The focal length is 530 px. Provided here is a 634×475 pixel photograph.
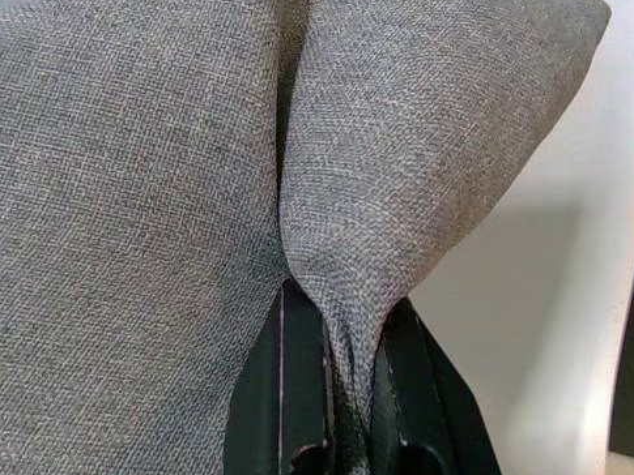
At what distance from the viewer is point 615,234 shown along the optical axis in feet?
1.07

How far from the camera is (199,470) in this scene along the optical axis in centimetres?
9.0

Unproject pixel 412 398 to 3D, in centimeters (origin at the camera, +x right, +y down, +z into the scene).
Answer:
(1.3, 2.2, 7.3)

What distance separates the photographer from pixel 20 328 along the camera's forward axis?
8.8 centimetres

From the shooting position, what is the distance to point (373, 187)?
86 mm

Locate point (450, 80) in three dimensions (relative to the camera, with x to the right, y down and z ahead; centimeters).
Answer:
(2.4, -2.9, 9.7)

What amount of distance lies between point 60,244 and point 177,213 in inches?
0.83

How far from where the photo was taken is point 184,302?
98 millimetres

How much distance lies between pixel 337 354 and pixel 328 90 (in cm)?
4.8

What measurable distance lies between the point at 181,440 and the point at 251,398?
1.01 inches

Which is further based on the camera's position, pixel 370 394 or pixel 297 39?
pixel 297 39

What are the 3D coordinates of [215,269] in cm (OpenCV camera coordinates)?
(-2.0, 0.6, 10.1)

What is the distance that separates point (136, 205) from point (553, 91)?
92 mm

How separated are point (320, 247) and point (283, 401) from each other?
2.5 centimetres

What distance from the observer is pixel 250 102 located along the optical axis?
10.2 cm

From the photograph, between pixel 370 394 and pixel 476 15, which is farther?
pixel 476 15

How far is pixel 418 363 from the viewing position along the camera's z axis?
0.08 meters

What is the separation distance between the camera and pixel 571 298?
0.34 meters

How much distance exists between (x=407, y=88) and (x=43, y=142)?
0.07 m

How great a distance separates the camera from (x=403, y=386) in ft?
0.24
